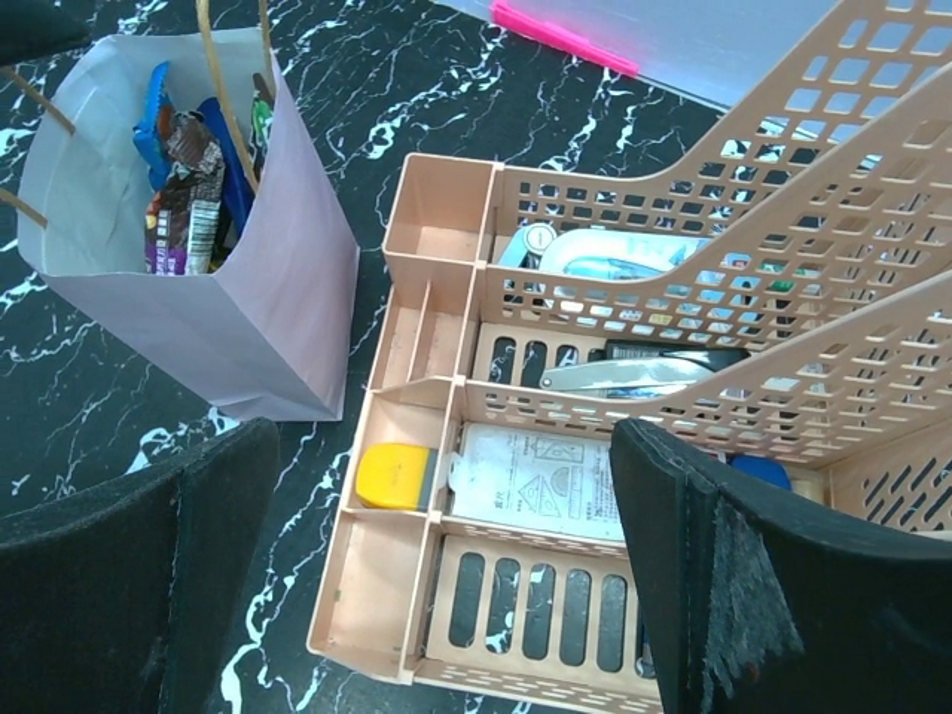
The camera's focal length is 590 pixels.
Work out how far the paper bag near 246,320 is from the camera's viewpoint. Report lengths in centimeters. It's 27.4 centimeters away.
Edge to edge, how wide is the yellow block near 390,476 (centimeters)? I'd put it at 4.1 centimeters.
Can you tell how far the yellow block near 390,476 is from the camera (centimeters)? That's 36.2 centimeters.
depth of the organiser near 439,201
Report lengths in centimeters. 45.3 centimeters.
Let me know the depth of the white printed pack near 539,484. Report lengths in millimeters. Approximately 394 millimeters.
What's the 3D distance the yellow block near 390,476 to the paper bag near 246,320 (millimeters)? Looks like 137 millimeters.
